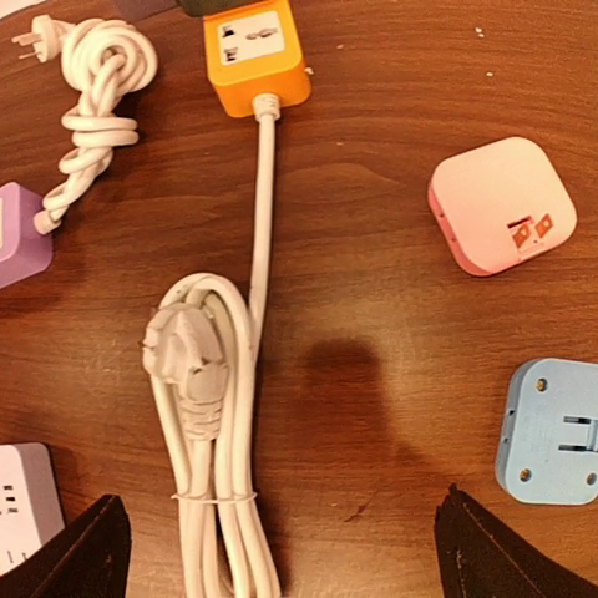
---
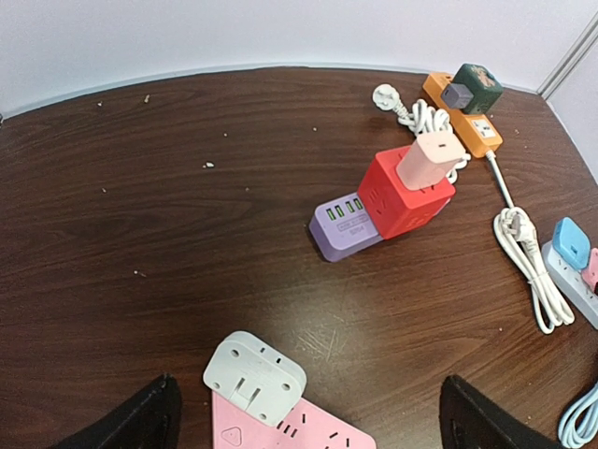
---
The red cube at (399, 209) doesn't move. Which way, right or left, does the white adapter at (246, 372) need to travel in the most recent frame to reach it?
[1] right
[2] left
1

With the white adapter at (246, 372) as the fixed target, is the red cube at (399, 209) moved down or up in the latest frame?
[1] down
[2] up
1

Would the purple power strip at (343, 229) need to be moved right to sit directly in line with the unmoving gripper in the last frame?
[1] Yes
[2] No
2

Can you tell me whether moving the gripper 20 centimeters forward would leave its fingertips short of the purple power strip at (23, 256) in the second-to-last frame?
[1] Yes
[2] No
2

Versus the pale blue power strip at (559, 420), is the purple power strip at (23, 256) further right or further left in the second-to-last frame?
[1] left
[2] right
1

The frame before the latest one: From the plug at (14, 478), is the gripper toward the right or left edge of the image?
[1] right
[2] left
1

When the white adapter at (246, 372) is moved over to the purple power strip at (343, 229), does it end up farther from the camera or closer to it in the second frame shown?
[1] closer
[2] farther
2

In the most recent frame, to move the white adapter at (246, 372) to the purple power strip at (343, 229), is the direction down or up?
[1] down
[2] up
2

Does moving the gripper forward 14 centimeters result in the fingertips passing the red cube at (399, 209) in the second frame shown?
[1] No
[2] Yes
1

